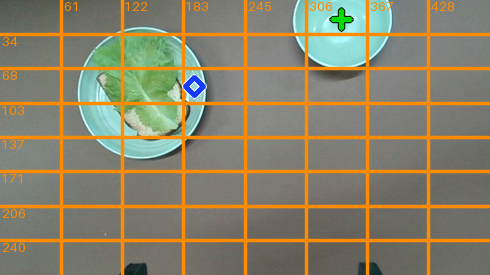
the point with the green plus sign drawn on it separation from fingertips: 17.7 inches
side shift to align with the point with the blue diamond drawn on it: left 4.5 inches
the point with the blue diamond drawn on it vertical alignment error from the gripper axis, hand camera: up 4.1 inches
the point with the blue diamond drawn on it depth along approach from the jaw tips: 15.7 inches
